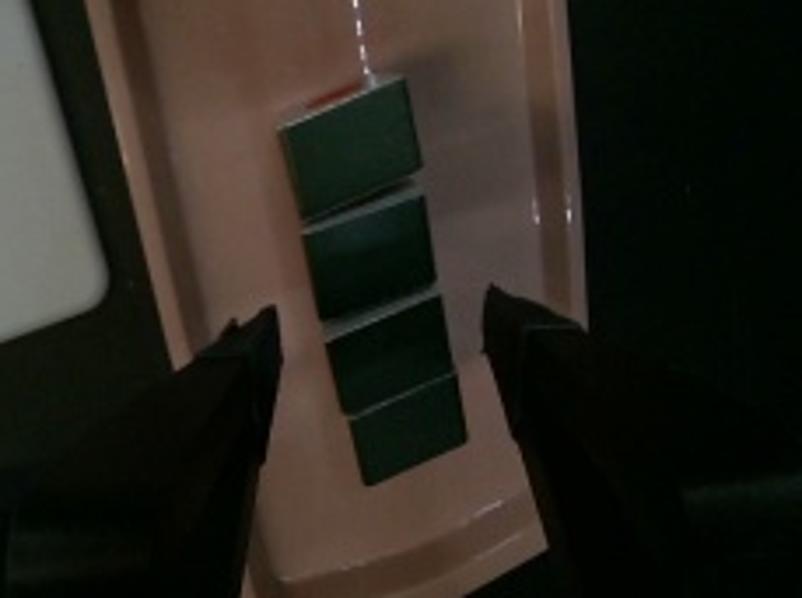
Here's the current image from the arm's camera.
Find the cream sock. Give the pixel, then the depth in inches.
The camera can't see the cream sock from here.
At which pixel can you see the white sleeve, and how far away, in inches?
This image doesn't seem to have a white sleeve in it.
